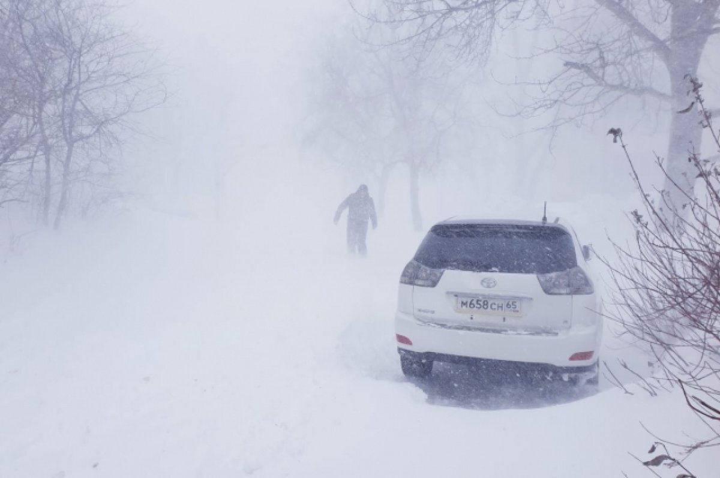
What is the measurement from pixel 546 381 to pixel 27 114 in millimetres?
7795

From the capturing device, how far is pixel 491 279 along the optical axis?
3693 millimetres

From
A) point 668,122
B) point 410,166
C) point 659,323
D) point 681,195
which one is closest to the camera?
point 659,323

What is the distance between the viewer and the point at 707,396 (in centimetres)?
291

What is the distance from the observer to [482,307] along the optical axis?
3.71m

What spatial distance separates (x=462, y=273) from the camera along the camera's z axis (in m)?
3.80

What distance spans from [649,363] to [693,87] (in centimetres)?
244

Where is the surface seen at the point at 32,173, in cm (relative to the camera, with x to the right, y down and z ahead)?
(-648, -129, 852)

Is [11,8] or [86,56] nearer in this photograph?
[11,8]

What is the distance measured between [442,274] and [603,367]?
257 cm

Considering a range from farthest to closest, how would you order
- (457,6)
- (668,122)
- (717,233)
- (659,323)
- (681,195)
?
(668,122)
(681,195)
(457,6)
(659,323)
(717,233)

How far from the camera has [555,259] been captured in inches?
145

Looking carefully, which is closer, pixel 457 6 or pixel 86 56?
pixel 457 6

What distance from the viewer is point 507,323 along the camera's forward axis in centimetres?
365

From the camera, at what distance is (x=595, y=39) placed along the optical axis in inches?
381

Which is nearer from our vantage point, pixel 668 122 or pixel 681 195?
pixel 681 195

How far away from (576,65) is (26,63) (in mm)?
8853

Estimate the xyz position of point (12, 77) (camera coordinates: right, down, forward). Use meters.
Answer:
(-5.00, -2.32, 6.19)

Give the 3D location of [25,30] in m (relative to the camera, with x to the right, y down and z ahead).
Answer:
(-5.77, -3.60, 7.42)

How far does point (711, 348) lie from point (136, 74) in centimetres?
1131

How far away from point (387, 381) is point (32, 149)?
830 cm

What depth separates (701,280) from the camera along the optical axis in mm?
2113

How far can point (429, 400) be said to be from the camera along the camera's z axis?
4.06 meters
